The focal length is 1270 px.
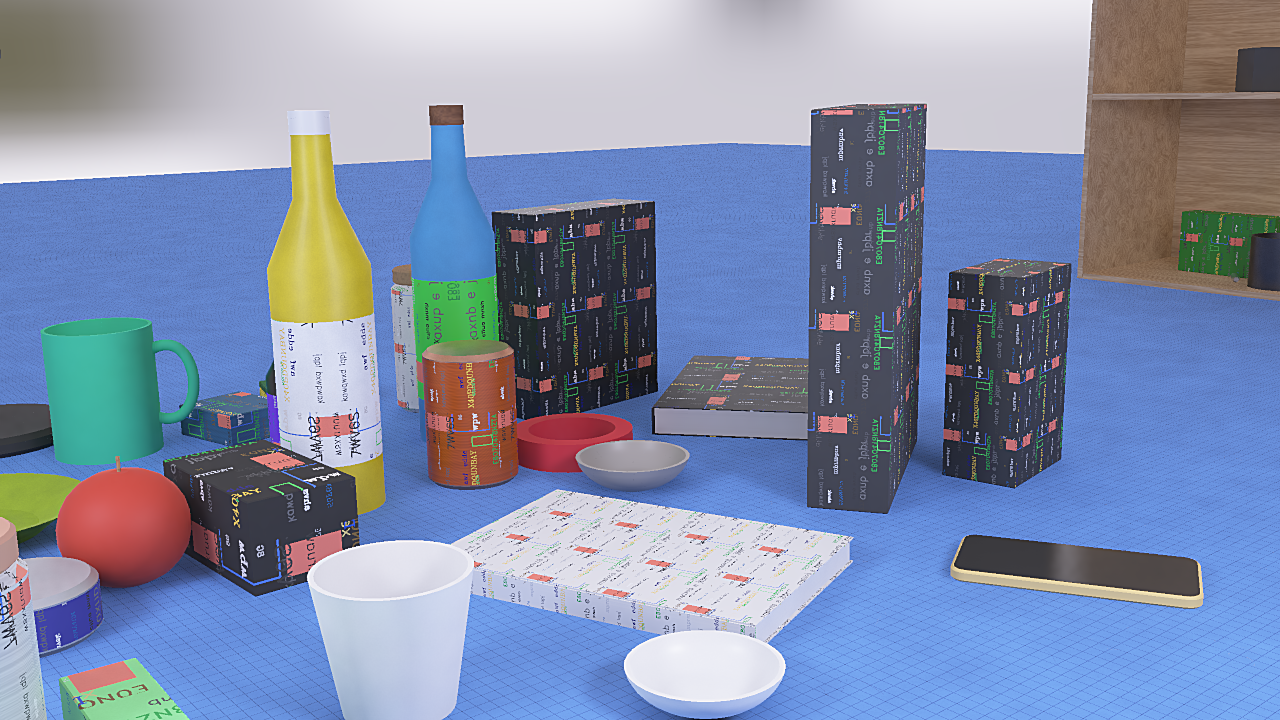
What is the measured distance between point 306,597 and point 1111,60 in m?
1.655

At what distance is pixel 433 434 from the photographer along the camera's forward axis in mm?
1020

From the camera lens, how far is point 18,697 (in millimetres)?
536

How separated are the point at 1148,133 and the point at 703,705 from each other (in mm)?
1783

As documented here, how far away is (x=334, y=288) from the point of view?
0.927 m

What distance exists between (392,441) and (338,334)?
0.827 ft

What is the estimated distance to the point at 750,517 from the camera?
94.5 centimetres

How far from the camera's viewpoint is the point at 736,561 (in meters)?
0.811

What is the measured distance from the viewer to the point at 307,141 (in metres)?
0.923

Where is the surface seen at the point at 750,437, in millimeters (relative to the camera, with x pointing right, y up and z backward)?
(100, -70, -1156)

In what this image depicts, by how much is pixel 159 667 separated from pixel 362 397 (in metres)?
0.287

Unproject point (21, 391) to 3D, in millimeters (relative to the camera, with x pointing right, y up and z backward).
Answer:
(-676, -34, -1393)

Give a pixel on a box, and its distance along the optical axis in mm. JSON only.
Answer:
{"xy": [264, 513], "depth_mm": 807}

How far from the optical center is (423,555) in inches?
27.03

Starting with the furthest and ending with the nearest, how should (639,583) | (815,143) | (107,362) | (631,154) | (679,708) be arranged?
1. (631,154)
2. (107,362)
3. (815,143)
4. (639,583)
5. (679,708)

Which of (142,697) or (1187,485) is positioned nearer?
(142,697)

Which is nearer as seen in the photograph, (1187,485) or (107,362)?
(1187,485)

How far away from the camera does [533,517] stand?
901 mm
